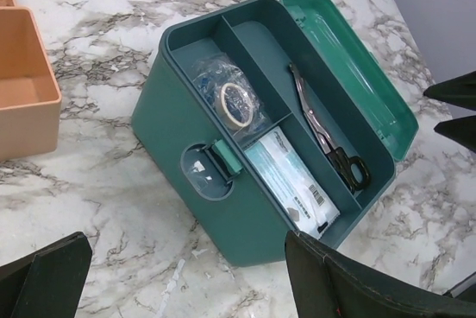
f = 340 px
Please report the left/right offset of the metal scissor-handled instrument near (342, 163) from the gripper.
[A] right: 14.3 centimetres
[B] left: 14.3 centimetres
[A]
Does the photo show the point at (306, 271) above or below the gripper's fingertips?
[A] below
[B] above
[A]
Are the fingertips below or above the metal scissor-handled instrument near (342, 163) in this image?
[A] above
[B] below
[B]
